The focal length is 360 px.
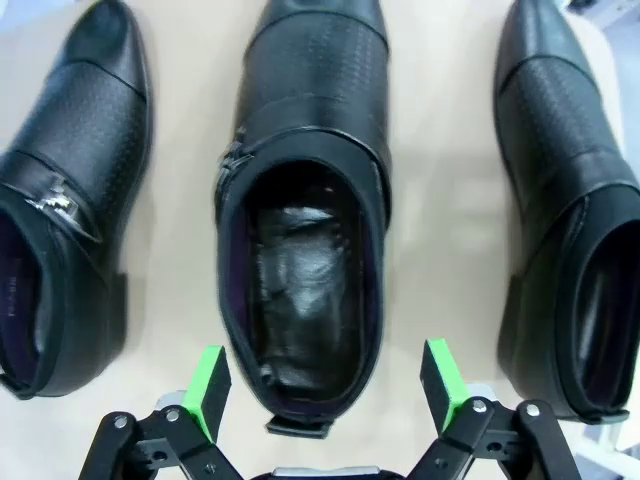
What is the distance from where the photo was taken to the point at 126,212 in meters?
0.21

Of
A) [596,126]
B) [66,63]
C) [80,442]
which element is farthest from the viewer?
[80,442]

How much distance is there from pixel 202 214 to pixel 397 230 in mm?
124

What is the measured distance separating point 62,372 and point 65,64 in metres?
0.20

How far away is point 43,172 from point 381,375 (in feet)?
0.78

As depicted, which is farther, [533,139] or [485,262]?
[485,262]

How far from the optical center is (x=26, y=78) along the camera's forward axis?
0.22m

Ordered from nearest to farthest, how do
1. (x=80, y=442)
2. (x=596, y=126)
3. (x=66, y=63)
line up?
(x=596, y=126) < (x=66, y=63) < (x=80, y=442)

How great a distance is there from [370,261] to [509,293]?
0.454 ft

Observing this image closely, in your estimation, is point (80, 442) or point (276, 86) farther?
point (80, 442)

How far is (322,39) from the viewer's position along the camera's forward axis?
0.17 metres

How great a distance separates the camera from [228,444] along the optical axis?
0.24 m

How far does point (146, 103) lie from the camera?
8.19 inches

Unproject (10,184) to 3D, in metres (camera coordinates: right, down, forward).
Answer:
(-0.159, -0.032, 0.137)

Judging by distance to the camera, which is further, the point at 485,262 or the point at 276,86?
the point at 485,262

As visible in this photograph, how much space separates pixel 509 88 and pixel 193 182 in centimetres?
20.7

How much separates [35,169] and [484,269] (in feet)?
0.90

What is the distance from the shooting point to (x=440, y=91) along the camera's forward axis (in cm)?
21.3

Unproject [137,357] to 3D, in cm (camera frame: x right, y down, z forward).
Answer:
(-13.4, 8.1, 23.7)

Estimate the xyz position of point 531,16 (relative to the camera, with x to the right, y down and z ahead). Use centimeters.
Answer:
(13.8, -15.0, 17.3)

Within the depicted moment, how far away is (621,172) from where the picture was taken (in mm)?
126

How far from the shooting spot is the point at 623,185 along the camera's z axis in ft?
0.40

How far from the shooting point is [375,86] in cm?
17.4
